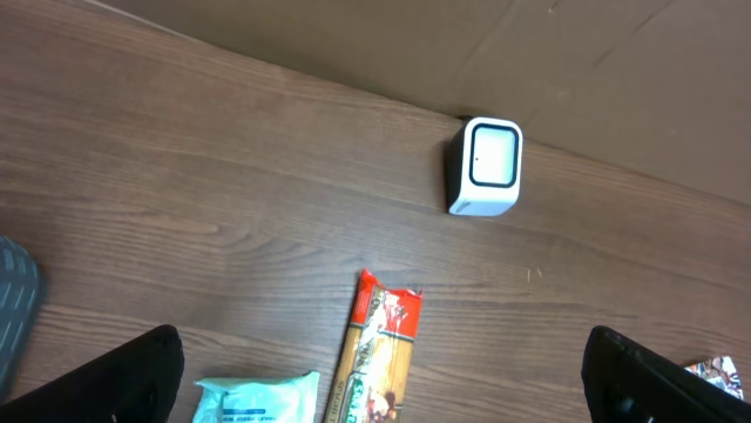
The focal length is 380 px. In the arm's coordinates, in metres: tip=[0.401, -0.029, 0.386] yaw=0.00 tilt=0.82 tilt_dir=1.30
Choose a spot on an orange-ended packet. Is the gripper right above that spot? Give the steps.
Orange-ended packet: at (366, 400)
Where the gripper would land: (284, 340)
Error right in the picture ≈ 0.093 m
Error up in the picture ≈ -0.063 m
Picture right, in the arm's axes = (cos(yaw), sin(yaw)) = (cos(0.00), sin(0.00)) = (1.000, 0.000)
Picture up, in the arm's axes = (-sin(yaw), cos(yaw)) = (0.000, 1.000)
Move = error right × picture right + error up × picture up = 0.093 × (1.000, 0.000) + (-0.063) × (0.000, 1.000) = (0.093, -0.063) m
New position = tip + move = (0.401, -0.029) + (0.093, -0.063) = (0.494, -0.092) m
Length of the move = √(0.093² + (-0.063)²) = 0.112 m
Lined up (within 0.02 m)? 0.112 ≥ 0.02, so no
